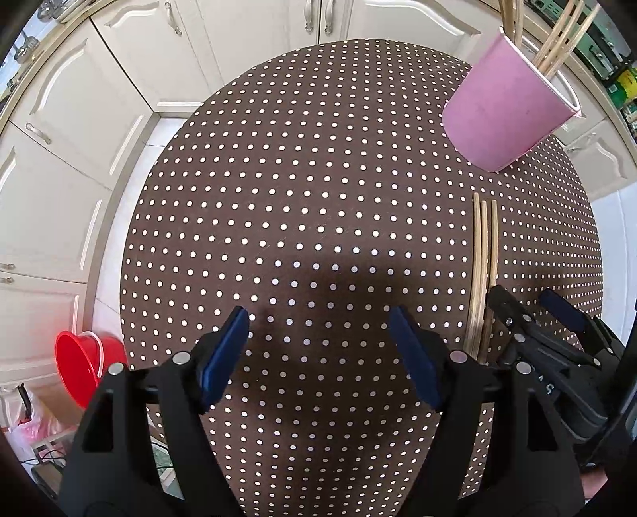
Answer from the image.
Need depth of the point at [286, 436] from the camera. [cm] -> The camera is 12.7 cm from the point at [286, 436].
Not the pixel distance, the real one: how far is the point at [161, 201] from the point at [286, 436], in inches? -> Estimated: 7.4 in.
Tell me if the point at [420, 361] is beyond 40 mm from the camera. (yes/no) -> yes
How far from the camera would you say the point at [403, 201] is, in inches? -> Its depth is about 6.3 in.
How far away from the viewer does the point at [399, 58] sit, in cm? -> Estimated at 19.4 cm.
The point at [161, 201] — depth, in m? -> Somewhere near 0.154 m.
